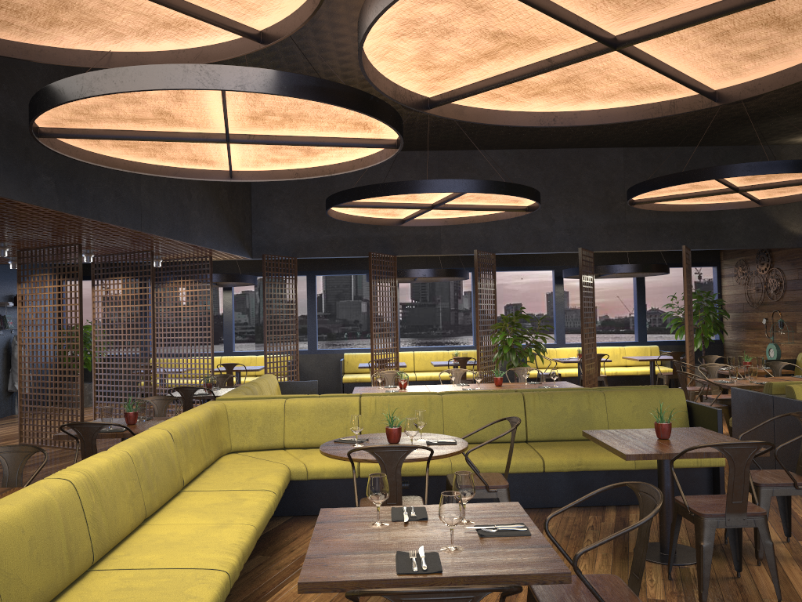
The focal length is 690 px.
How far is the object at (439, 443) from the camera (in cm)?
475.0
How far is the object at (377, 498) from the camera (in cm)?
289.1
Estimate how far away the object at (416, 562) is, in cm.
244.0
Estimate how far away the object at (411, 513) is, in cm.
300.5
